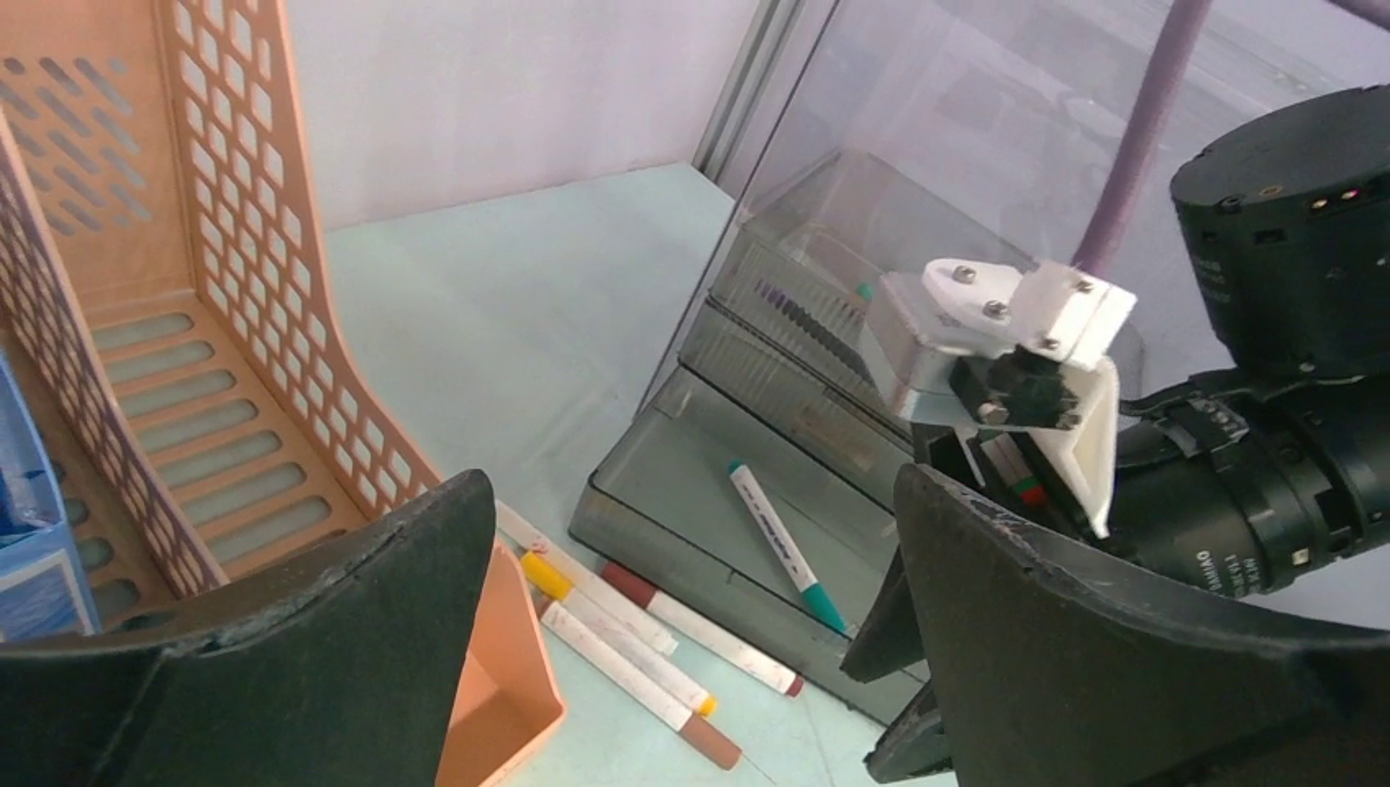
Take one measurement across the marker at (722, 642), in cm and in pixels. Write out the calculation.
Real size ≈ 12.4 cm
Edges: (602, 569), (800, 690)
Size in pixels = √((800 - 602)² + (690 - 569)²) = 232 px
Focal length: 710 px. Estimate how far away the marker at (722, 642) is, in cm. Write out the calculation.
Depth = focal length × real size / size in pixels = 710 × 12.4 / 232 = 37.9 cm
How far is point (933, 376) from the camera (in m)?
0.163
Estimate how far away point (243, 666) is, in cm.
6.8
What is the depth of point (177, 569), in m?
0.265
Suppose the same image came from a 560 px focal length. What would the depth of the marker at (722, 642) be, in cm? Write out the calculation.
Depth = focal length × real size / size in pixels = 560 × 12.4 / 232 = 29.9 cm
